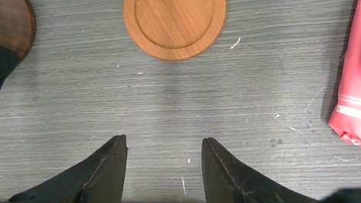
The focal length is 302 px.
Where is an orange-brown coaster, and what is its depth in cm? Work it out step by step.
Position in the image: (175, 6)
Opposite edges: (122, 7), (227, 7)
Size in pixels = 227 - 122 = 105 px
Physical size ≈ 9.0 cm
Distance from the camera = focal length × physical size / size in pixels = 302 × 9.0 / 105 = 25.9 cm
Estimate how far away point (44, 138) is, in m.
0.293
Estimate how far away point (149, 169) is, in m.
0.281
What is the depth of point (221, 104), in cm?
26.7
